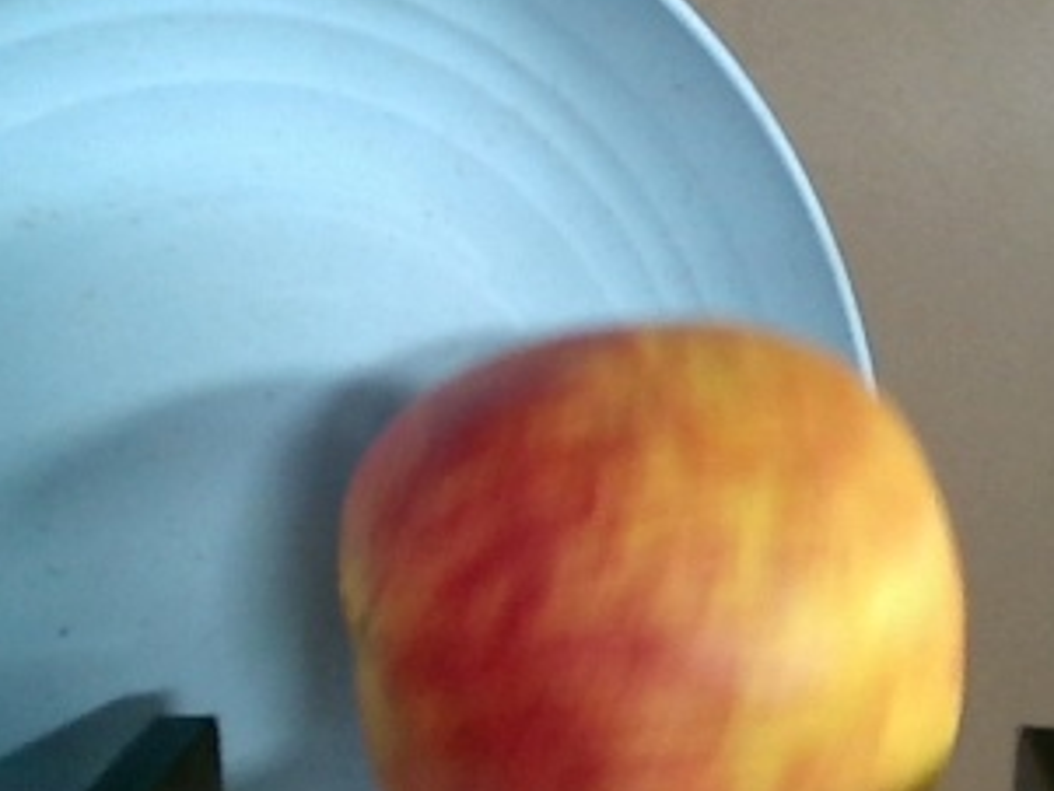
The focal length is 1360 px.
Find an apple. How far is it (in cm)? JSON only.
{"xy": [646, 614], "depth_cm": 13.3}
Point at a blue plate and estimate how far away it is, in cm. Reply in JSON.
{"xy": [1, 215], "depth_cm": 14.5}
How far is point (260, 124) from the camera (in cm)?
16.8
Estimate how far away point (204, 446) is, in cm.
16.4
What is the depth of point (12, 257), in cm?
14.6
